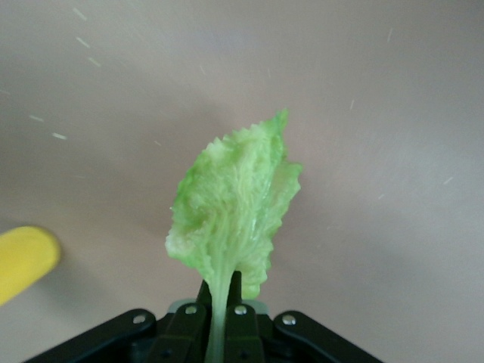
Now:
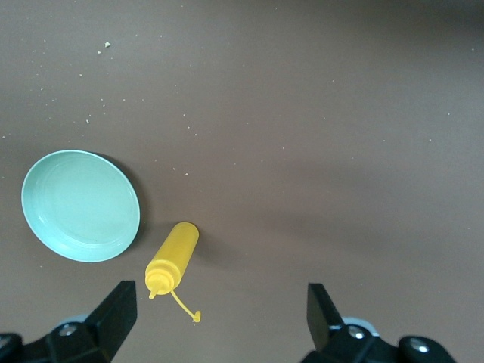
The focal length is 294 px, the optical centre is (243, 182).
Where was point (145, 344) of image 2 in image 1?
out of view
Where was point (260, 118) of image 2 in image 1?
[230, 68]
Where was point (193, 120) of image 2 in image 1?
[99, 33]
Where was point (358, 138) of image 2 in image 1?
[403, 163]
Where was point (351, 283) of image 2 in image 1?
out of view
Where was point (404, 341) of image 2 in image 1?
on the gripper
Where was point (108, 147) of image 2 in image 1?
out of view
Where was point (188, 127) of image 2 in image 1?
[85, 44]
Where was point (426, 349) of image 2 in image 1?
on the gripper
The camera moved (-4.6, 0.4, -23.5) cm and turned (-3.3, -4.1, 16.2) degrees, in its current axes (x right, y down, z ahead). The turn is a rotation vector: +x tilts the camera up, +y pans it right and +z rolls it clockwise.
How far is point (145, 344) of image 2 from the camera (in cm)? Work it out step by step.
In image 1: out of view, so can't triangulate
Depth ≈ 58.5 cm
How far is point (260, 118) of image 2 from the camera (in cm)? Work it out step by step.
In image 1: (230, 68)
Lens distortion: small
Corrected for the turn = (230, 68) rotated by (3.3, 4.1, -16.2) degrees = (216, 54)
Disparity in y = 54 - 118 = -64 px
Pixels from centre = 54 - 182 = -128 px
Depth = (focal length * move down - pixels from centre * move ahead) / disparity = (294 * 0.4 - (-128) * (-23.5)) / (-64) = (117.6 - 3008) / (-64) = -2890.4 / (-64) = 45.2 cm
